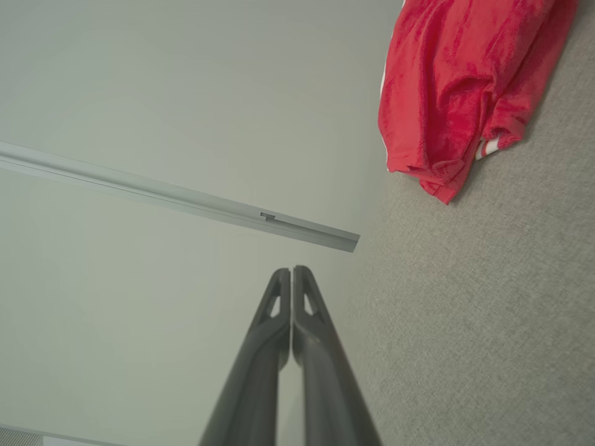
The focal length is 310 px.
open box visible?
no
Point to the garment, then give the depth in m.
<461, 87>, 0.216 metres
